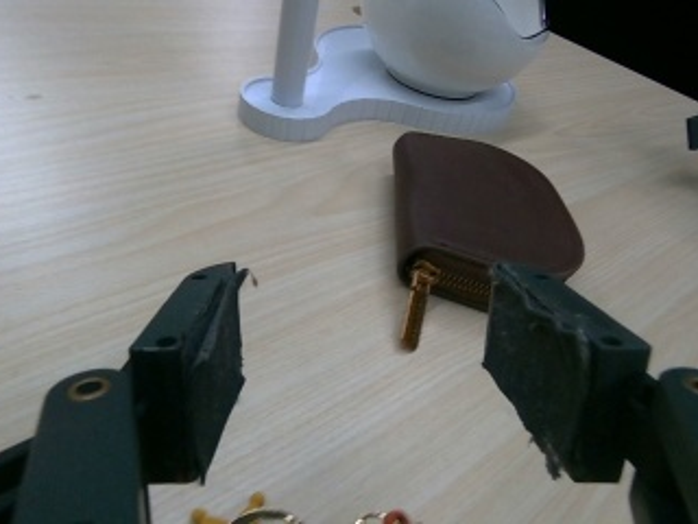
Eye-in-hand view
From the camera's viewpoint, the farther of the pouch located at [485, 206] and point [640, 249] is point [640, 249].
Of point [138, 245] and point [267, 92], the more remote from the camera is point [267, 92].
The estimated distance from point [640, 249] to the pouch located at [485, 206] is one hundred twenty-five millimetres.
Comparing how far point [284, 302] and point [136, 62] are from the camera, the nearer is point [284, 302].
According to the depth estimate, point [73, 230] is one hundred ninety-two millimetres from the camera.
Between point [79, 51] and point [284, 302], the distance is two hundred forty-six millimetres.
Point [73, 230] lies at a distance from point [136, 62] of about one hundred seventy-two millimetres.
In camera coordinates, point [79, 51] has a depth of three hundred five millimetres.
